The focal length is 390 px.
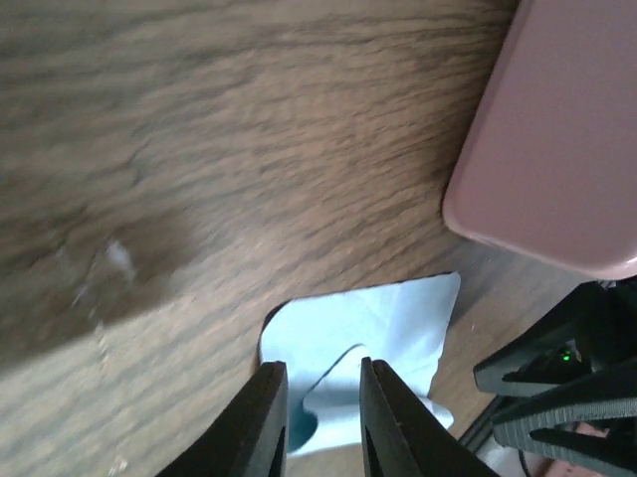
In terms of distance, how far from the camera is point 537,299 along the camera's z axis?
34.2cm

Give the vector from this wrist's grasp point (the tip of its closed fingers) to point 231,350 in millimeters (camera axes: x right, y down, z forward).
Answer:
(-30, 0, 31)

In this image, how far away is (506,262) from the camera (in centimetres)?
26.3

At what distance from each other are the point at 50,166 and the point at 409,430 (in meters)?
0.084

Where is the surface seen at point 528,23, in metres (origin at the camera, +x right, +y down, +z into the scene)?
(0.082, -0.087, 0.153)

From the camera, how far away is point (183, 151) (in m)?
0.095

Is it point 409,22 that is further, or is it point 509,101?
point 509,101

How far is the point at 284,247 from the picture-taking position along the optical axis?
0.417 feet

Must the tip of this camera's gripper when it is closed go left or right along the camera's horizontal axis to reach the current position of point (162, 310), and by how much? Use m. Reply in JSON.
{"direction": "left", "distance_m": 0.044}

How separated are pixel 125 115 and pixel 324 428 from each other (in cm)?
13.3

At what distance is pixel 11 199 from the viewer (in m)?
0.076

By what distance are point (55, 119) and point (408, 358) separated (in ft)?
0.620

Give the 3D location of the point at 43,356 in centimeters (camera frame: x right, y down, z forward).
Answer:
(-6.4, 2.6, 8.9)

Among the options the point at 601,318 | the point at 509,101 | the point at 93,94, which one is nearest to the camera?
the point at 93,94

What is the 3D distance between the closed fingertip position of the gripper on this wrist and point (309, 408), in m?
0.072

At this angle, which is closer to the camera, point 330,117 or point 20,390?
point 20,390

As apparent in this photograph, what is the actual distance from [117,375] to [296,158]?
0.078 m

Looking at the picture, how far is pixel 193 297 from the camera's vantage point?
11.0 cm

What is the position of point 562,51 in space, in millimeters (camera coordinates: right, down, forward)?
(88, -70, 140)

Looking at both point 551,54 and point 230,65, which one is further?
point 551,54

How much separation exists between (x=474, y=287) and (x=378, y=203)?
12.2cm

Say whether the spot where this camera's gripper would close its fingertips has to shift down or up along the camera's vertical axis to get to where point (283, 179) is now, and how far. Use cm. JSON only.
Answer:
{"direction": "up", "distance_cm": 5.4}

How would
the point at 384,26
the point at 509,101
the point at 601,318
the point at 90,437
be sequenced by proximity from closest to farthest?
the point at 90,437 < the point at 384,26 < the point at 509,101 < the point at 601,318

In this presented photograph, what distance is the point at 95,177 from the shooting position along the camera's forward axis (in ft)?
0.276

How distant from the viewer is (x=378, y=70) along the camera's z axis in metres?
0.129

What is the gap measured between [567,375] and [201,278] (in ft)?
0.660

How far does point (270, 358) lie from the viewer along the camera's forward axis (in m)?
0.138
